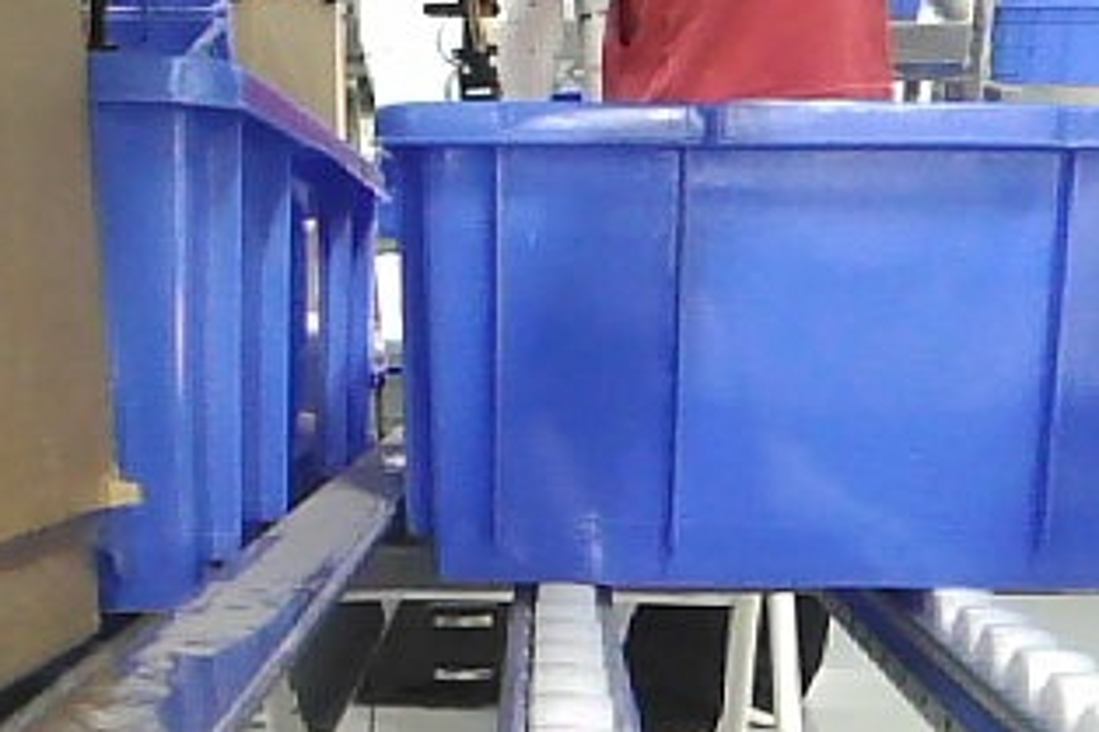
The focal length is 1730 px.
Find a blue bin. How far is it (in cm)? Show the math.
Position in the image: (747, 344)
Edges: (880, 106), (880, 583)
Size in pixels = 583 − 106 = 477 px
Physical size ≈ 17.2 cm
Depth = focal length × physical size / size in pixels = 1730 × 17.2 / 477 = 62.4 cm
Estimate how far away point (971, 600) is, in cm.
64.2
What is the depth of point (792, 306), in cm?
62.4
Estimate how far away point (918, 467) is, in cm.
64.2
